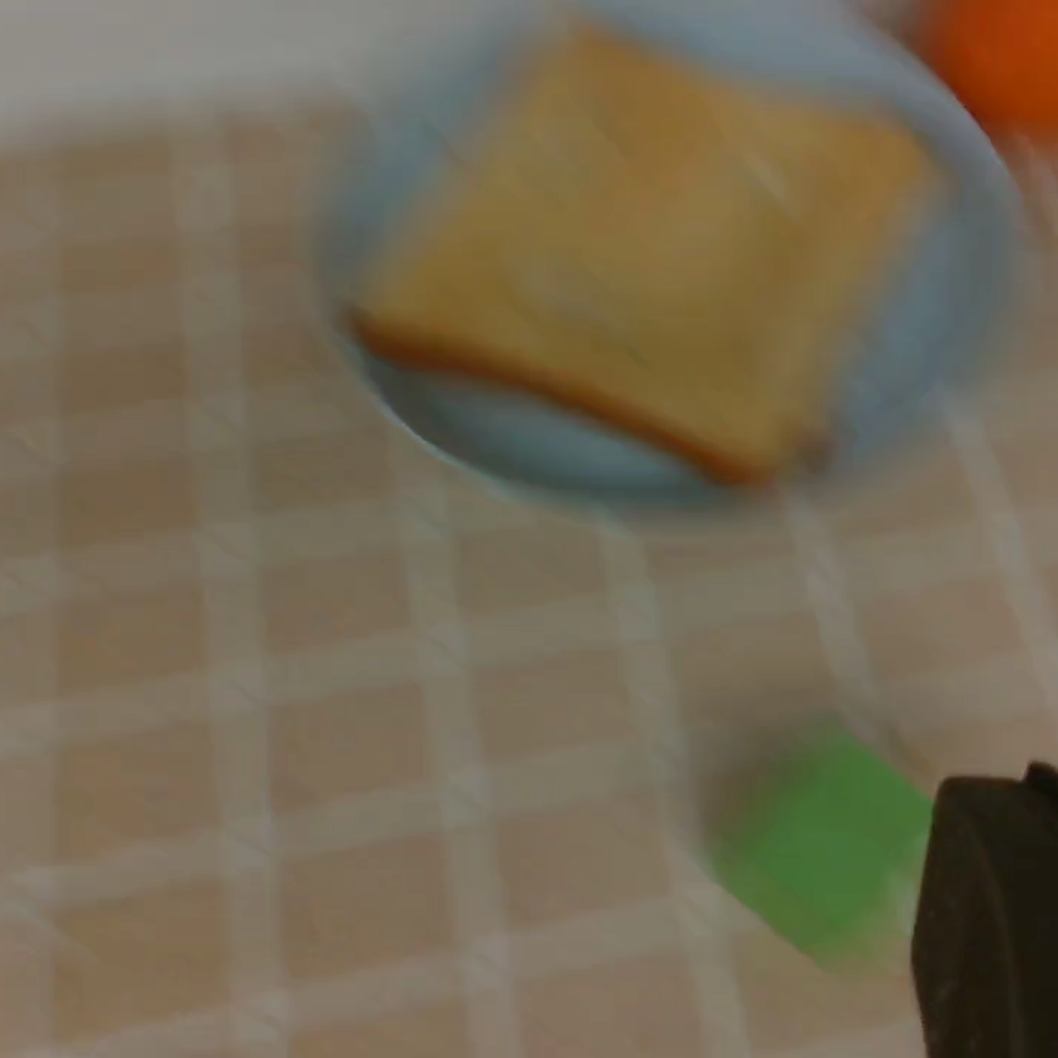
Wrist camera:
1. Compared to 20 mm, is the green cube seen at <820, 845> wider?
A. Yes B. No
A. Yes
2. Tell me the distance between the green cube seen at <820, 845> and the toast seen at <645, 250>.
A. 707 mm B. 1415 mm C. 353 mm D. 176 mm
D. 176 mm
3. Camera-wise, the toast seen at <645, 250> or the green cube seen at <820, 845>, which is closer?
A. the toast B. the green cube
B. the green cube
